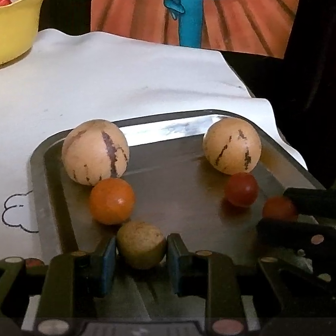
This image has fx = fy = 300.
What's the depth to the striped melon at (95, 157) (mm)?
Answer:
approximately 190 mm
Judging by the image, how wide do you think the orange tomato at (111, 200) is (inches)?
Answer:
approximately 1 in
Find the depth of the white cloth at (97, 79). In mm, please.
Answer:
approximately 361 mm
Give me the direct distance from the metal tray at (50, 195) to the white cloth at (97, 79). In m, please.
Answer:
approximately 0.22 m
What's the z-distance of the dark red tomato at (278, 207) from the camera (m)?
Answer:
approximately 0.17 m
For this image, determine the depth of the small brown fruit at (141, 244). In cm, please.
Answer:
approximately 15 cm
